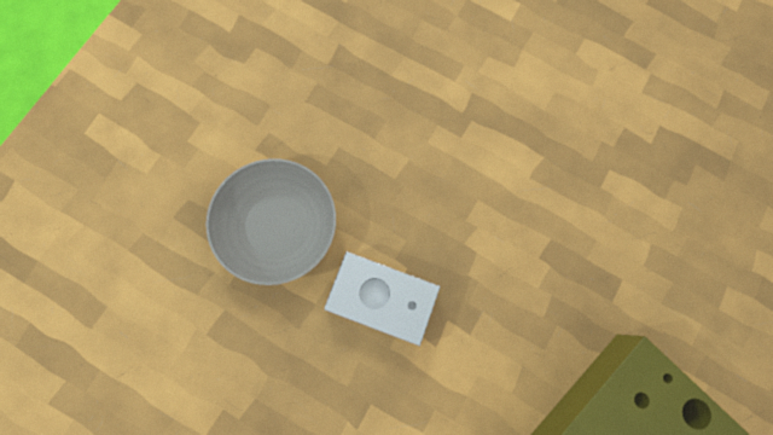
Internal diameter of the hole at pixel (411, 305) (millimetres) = 6
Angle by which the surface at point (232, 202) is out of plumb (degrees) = 48
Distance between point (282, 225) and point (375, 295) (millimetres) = 90
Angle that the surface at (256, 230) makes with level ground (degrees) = 0
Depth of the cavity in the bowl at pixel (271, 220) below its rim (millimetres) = 22
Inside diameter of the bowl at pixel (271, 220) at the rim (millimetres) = 90
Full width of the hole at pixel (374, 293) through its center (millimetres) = 22
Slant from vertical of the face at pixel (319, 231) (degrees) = 52
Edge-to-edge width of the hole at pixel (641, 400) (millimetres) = 10
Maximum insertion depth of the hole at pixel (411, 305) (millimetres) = 9
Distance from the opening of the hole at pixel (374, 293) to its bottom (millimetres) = 9
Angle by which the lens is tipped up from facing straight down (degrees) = 12
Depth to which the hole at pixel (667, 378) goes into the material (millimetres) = 9
